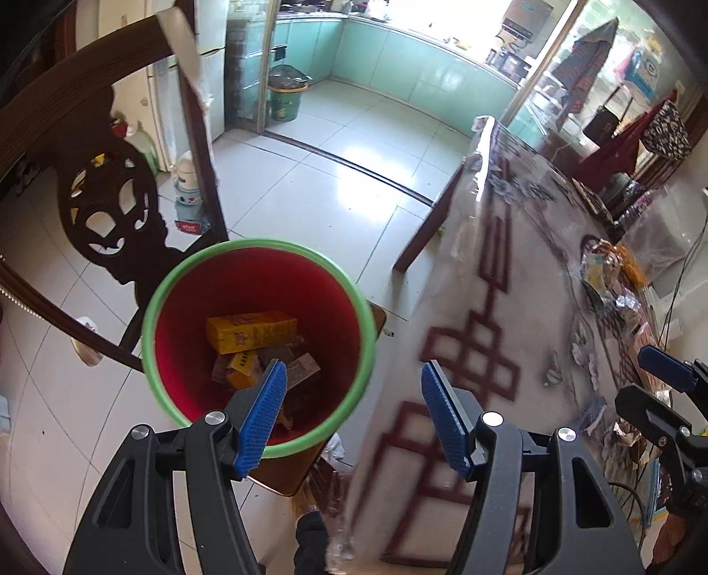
* **the surface at column 200, row 145 / the surface at column 403, row 101 distance:** 98.0 inches
* **nearest to cam (the surface at column 398, row 181|the surface at column 200, row 145):** The surface at column 200, row 145
* **which nearer the surface at column 165, row 142 vs the surface at column 336, row 245:** The surface at column 165, row 142
